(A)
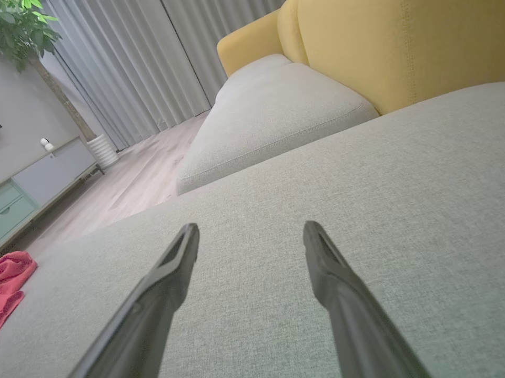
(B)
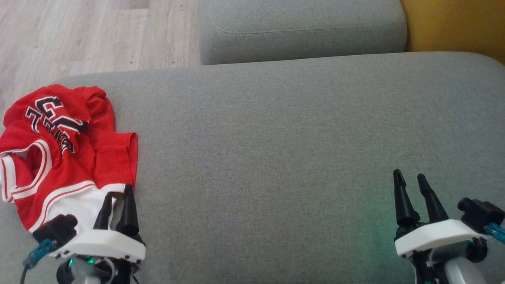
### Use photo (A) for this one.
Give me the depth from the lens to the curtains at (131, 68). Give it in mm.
3554 mm

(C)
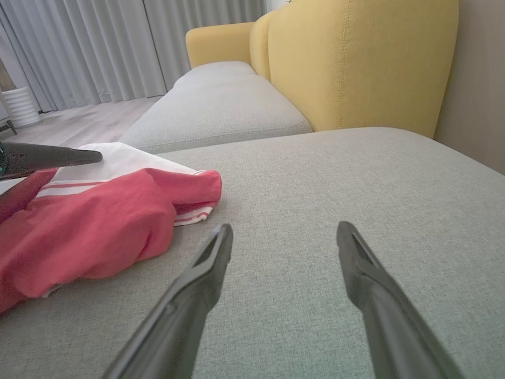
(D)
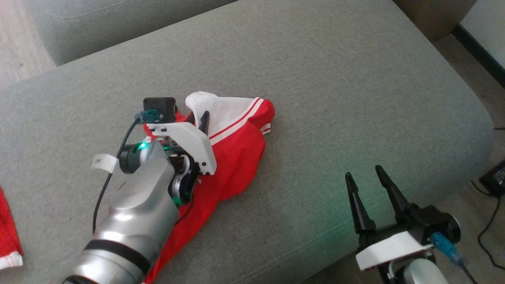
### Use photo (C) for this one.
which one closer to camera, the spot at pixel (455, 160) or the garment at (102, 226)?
the garment at (102, 226)

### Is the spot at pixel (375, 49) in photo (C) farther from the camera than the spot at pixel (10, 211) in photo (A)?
no

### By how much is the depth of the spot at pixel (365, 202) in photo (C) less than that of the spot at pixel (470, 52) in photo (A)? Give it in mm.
207 mm

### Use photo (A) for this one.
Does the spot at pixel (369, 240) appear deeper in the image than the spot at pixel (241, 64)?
no

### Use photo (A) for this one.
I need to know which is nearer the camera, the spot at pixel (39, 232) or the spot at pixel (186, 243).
the spot at pixel (186, 243)

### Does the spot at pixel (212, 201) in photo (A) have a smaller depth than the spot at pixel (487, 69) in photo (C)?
yes

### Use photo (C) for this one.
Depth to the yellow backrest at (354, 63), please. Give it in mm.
584 mm

